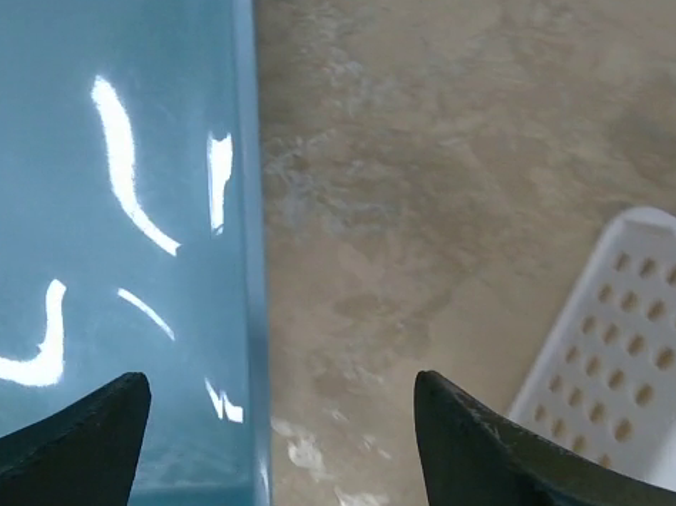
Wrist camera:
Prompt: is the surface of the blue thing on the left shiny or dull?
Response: shiny, with bright glare

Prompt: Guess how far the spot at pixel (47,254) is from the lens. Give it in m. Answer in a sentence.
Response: It's roughly 0.230 metres from the lens.

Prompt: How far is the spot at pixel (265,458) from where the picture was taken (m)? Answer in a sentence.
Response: The depth is 0.247 metres.

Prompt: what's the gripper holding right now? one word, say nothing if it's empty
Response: nothing

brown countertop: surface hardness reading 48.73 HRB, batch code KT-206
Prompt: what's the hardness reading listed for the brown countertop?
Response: the brown countertop's hardness reading is 48.73 HRB.

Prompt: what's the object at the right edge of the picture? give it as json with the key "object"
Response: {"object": "white plastic piece with rows of holes, like a basket wall"}

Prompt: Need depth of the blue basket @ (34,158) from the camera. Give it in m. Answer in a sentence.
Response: That's 0.225 metres.

